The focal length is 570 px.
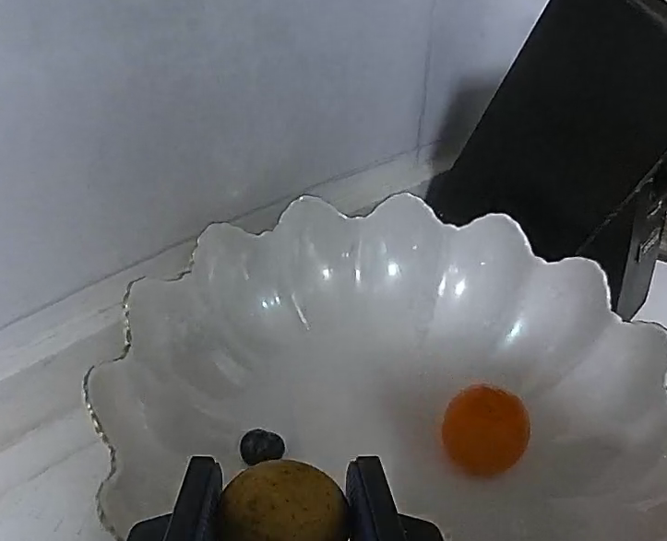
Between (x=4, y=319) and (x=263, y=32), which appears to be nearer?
(x=4, y=319)

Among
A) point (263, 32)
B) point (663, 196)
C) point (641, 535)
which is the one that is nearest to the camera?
point (641, 535)

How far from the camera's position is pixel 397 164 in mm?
424

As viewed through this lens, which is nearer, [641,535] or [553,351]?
[641,535]

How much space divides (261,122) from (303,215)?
0.061m

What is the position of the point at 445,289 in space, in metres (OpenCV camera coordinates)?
(0.069, 0.011, 0.347)

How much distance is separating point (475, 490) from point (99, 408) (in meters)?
0.181

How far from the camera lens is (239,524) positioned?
0.326 ft

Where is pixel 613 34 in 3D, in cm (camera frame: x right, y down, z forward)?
(15.4, -13.1, 26.5)

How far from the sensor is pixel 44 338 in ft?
0.887

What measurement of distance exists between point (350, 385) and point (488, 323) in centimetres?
9.5

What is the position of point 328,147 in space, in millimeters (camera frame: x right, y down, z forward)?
(-2, -81, 368)

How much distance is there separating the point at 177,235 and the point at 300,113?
0.340 ft

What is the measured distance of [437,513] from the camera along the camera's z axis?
0.249 m

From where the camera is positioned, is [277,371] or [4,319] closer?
[4,319]

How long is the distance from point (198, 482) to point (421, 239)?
26.7cm

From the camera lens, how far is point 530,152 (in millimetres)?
338

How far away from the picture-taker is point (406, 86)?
0.392 m

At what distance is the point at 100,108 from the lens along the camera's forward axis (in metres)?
0.242

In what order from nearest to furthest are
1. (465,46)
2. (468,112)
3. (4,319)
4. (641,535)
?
1. (641,535)
2. (4,319)
3. (465,46)
4. (468,112)

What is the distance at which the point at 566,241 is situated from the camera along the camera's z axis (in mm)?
339

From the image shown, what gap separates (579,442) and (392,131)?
249mm

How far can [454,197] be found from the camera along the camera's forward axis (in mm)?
399
